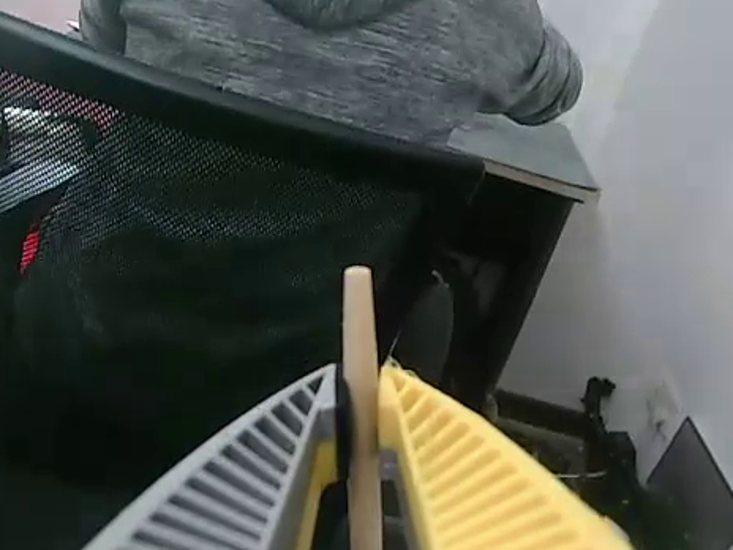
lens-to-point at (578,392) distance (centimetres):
161
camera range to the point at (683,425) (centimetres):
126
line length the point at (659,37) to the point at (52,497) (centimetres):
146
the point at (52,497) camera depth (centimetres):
44
